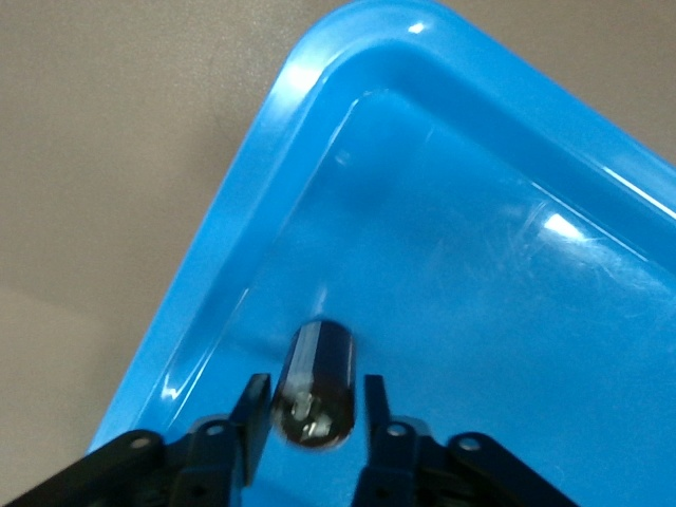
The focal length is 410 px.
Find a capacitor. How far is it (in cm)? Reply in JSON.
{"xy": [315, 381], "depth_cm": 14.4}
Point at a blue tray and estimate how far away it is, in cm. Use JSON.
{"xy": [475, 265], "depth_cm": 17.2}
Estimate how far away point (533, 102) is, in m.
0.126
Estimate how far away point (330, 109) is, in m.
0.142
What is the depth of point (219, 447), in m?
0.108
